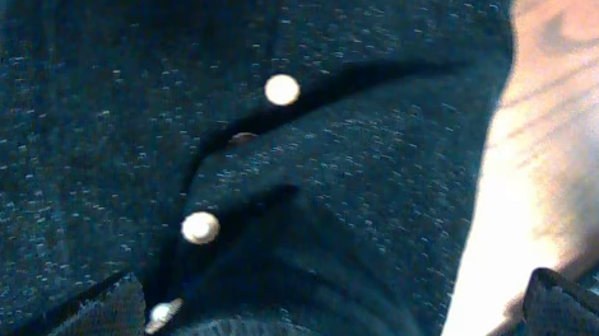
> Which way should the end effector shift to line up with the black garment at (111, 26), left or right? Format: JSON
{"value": "left"}
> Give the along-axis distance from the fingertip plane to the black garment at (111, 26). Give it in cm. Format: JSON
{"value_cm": 23.5}
